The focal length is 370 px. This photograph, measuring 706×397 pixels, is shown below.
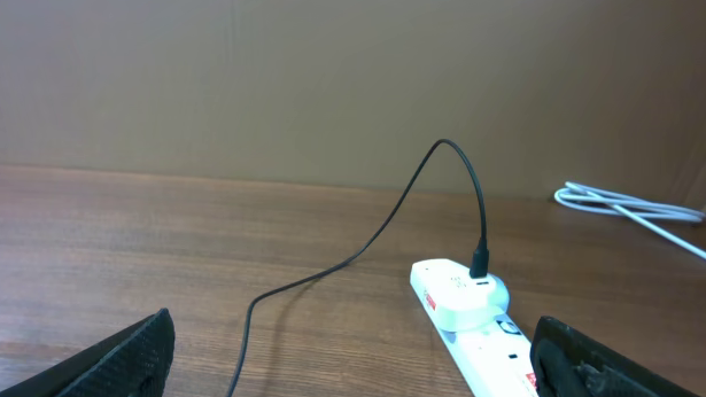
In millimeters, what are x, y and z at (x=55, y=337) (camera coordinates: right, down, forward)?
(-256, 120, 318)

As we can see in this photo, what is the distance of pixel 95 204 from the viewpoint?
538 millimetres

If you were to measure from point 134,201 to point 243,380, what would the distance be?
1.264 feet

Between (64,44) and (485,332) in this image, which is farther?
(64,44)

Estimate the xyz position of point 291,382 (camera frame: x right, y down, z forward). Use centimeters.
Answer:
(-4.8, 14.3, 28.8)

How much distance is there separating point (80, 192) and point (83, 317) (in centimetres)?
31.6

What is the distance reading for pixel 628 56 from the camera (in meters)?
0.52

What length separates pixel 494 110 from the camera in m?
0.56

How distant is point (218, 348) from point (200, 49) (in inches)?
17.30

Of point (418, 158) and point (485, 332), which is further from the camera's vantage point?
point (418, 158)

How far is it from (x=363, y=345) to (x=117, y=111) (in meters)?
0.56

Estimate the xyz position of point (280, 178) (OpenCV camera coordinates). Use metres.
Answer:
(-0.124, -0.034, 0.639)

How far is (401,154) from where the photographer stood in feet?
1.98

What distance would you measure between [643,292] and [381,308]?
0.29 metres

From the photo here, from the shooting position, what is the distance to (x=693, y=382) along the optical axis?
0.989 ft

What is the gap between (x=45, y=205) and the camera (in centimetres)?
53.0

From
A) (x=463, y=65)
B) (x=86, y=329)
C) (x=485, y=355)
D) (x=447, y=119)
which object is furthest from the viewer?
(x=447, y=119)

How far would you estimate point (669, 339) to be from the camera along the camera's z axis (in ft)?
1.12

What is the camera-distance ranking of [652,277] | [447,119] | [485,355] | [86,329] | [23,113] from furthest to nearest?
[23,113] → [447,119] → [652,277] → [86,329] → [485,355]

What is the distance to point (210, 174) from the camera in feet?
2.12

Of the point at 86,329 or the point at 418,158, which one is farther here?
the point at 418,158

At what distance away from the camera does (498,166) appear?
60.1 cm
